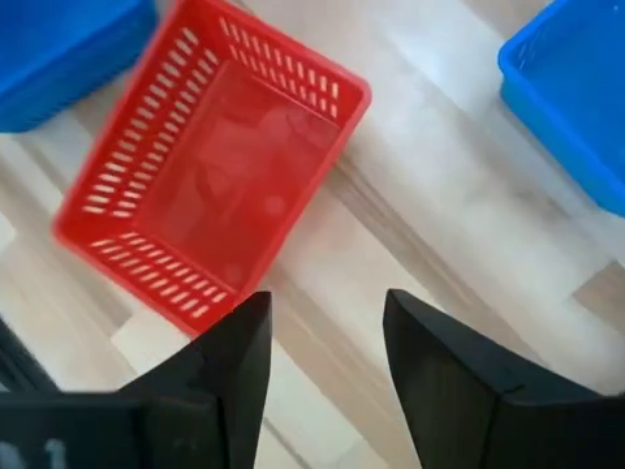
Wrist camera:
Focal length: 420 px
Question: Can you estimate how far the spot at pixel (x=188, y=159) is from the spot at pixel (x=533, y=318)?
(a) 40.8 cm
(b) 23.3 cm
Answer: b

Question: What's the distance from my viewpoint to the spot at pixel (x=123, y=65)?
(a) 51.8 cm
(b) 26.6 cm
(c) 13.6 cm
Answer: b

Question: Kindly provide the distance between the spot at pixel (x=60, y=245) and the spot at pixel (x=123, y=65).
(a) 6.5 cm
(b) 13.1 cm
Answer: b

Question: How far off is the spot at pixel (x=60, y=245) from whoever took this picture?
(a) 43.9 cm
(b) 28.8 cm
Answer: b

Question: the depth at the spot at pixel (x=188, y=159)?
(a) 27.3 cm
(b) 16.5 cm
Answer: a

